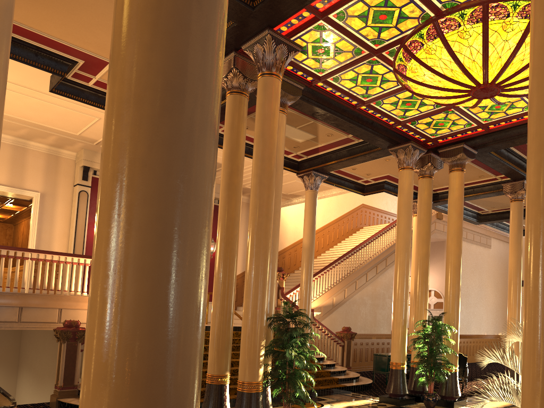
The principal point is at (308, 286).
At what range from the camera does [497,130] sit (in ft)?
33.4

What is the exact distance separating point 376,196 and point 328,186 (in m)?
8.14

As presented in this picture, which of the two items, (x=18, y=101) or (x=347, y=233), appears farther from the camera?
(x=347, y=233)

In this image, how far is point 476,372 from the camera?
17711 millimetres

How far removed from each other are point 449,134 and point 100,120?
27.0 ft

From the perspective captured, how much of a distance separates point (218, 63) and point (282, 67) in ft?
19.4

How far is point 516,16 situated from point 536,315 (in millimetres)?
4636

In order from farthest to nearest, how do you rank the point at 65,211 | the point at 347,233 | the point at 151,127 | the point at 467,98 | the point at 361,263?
1. the point at 347,233
2. the point at 361,263
3. the point at 65,211
4. the point at 467,98
5. the point at 151,127

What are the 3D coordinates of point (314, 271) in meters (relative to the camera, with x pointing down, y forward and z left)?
(-0.60, 18.46, -0.25)

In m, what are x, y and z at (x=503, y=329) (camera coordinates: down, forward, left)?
(2.31, 24.58, -10.41)

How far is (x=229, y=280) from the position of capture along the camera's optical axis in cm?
716

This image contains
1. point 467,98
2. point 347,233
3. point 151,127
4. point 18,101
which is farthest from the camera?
point 347,233

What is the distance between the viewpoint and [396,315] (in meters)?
10.4

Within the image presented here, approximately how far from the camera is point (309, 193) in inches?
509

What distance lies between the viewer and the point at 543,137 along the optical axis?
379 cm

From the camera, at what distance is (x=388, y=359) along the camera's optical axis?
13.3 metres

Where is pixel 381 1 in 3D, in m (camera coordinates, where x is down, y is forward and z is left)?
(-3.88, 6.30, -0.94)

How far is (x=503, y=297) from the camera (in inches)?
969

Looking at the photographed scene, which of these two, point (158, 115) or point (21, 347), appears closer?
point (158, 115)

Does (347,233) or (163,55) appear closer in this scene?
(163,55)

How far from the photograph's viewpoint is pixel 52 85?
8570 millimetres

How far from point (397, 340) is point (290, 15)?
6803 mm

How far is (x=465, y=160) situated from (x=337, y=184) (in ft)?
14.9
